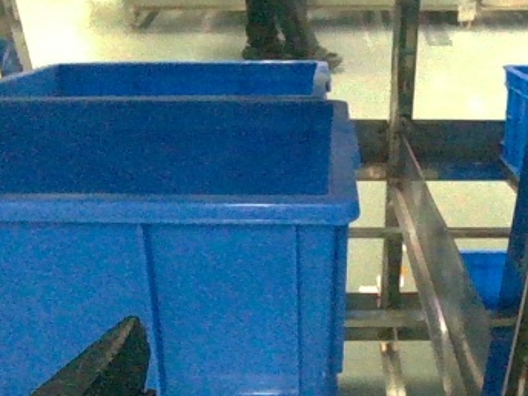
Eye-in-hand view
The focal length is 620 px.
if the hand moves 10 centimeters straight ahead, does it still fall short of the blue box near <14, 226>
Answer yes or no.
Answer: yes
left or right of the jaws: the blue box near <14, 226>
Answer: left
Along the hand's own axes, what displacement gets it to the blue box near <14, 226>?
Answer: left by 22.8 centimeters; down by 15.9 centimeters; forward by 26.2 centimeters
